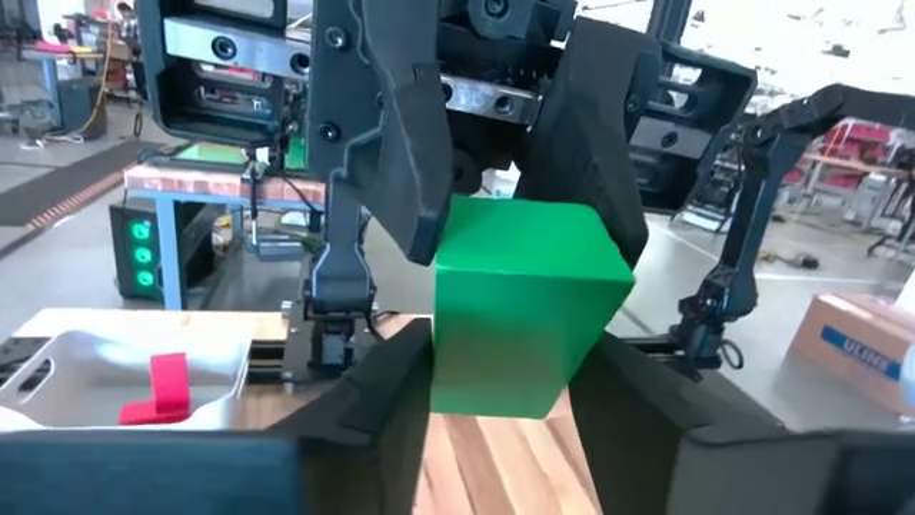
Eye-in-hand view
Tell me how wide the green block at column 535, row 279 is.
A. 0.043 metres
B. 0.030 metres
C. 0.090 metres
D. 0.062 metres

B. 0.030 metres

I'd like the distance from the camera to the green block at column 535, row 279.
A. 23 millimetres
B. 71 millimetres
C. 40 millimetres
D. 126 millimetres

B. 71 millimetres

